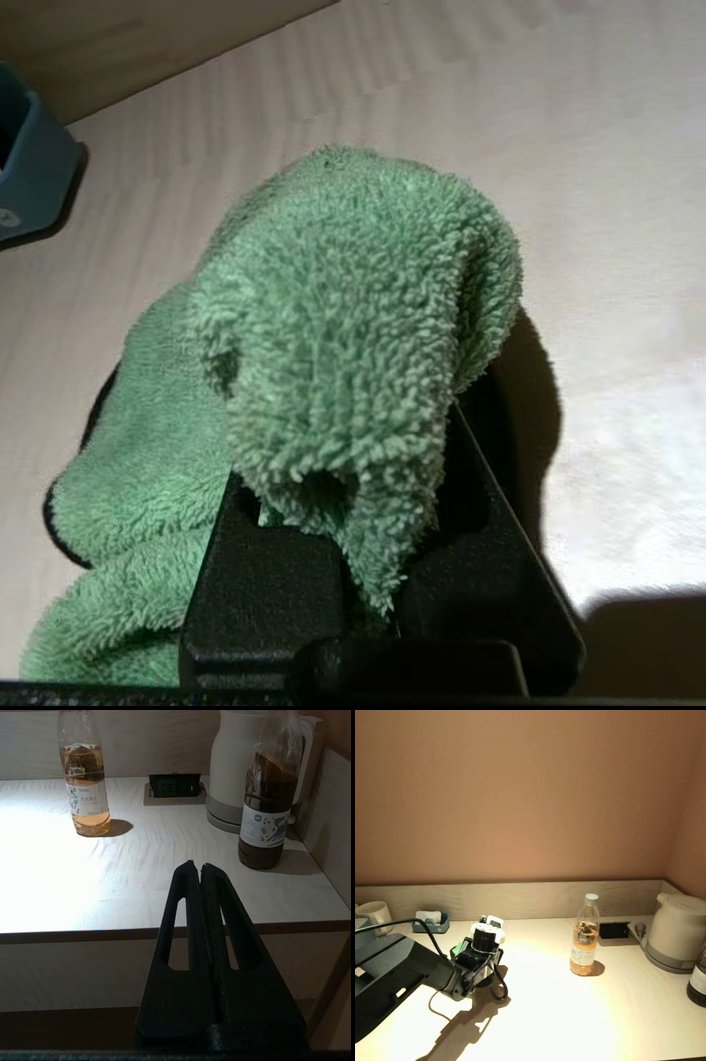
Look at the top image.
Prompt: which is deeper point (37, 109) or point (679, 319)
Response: point (37, 109)

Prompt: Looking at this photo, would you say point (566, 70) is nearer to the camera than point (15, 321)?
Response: yes

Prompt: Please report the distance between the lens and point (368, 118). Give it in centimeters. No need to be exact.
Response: 25

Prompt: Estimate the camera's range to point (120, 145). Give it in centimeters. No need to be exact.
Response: 31

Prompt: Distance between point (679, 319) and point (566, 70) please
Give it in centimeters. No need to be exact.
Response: 10

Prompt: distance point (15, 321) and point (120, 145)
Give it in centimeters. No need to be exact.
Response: 10

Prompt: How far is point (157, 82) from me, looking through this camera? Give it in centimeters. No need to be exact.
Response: 32

